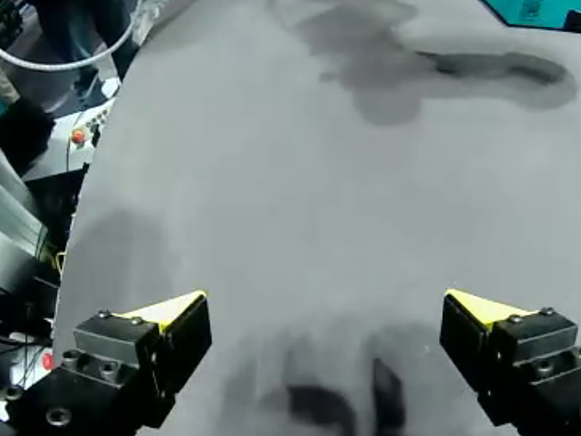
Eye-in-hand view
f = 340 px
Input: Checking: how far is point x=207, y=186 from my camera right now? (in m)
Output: 0.310 metres
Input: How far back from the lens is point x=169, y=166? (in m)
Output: 0.331 metres
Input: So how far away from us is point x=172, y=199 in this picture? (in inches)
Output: 12.2 inches
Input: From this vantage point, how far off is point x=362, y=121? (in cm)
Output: 32.3 centimetres
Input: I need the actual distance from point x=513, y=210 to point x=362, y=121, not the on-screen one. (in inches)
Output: 6.8 inches
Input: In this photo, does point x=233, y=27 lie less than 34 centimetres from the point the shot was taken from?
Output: No
